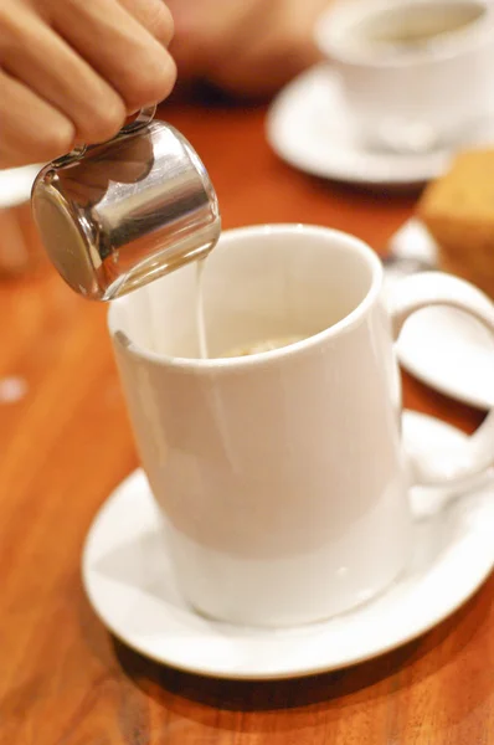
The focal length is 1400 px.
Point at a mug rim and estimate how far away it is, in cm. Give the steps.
Position in the image: (278, 352)
Endpoints: (137, 356), (380, 262)
Size in pixels = sqrt((380 - 137)^2 + (356 - 262)^2) = 261 px
True size ≈ 7.8 cm
Distance = focal length * true size / size in pixels = 1400 * 7.8 / 261 = 41.8 cm
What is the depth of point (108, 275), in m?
0.40
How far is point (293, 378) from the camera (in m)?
0.41
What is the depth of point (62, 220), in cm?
40.2
